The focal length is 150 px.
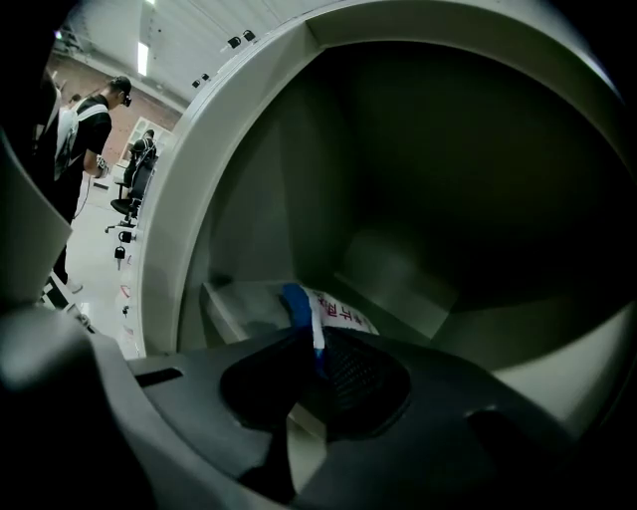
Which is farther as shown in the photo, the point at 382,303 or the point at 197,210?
the point at 382,303

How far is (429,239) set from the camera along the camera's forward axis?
32.4 cm

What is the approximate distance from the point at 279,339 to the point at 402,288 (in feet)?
1.20

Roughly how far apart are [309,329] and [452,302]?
408mm

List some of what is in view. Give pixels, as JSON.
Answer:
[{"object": "packet", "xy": [336, 311]}, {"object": "shelf", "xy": [234, 296]}]

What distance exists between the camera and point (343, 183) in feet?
0.76

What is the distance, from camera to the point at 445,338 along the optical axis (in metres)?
0.26

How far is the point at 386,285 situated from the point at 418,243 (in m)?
0.14

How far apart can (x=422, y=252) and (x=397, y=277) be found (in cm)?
9.0

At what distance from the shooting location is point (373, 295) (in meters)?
0.38

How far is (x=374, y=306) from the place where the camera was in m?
0.37

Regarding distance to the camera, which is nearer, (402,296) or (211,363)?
(211,363)

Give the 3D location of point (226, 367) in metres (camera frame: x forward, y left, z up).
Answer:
(0.048, 0.038, -0.047)

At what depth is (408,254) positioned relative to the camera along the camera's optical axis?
0.35 meters

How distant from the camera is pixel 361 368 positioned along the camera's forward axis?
2.69 inches

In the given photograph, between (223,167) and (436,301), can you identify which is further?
(436,301)

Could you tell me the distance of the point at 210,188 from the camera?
7.2cm

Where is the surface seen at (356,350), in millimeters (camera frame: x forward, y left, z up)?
(73, -21, -52)
